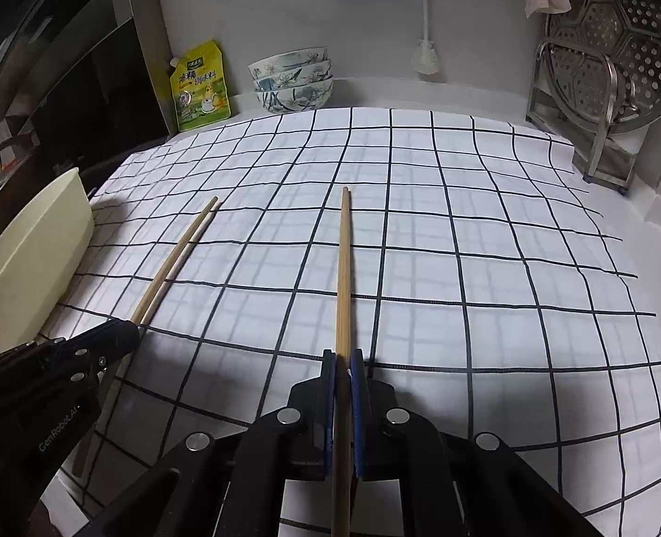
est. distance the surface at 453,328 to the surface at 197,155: 36.3 centimetres
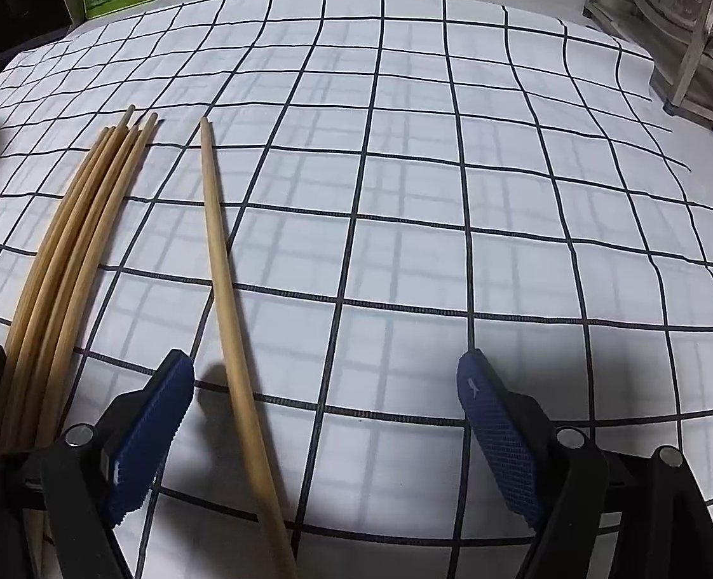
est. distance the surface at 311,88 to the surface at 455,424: 19.1 centimetres
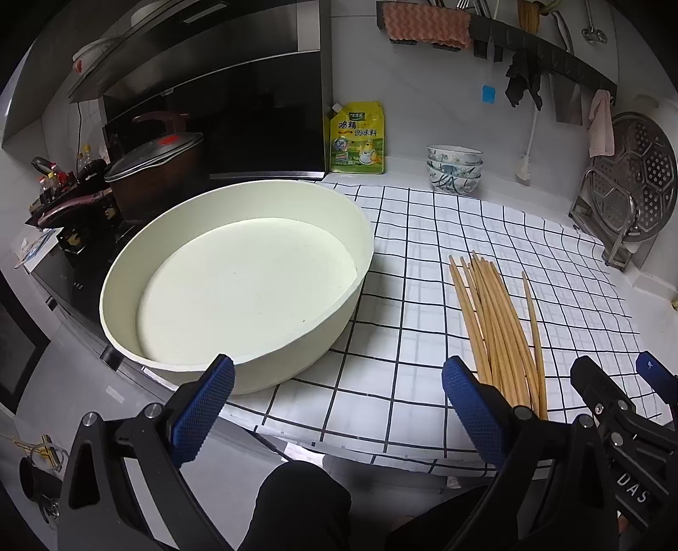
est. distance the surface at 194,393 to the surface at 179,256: 29.2 centimetres
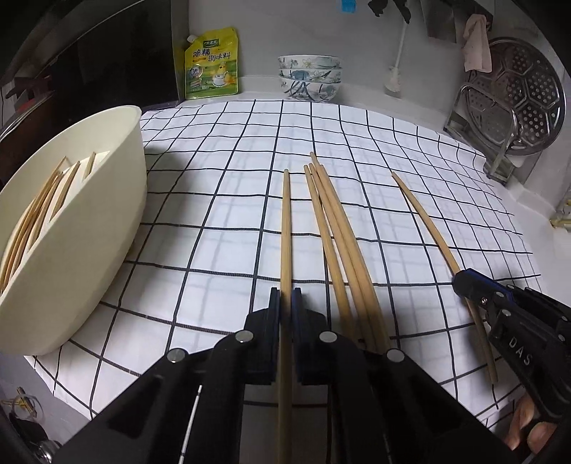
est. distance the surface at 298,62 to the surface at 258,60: 16.5 centimetres
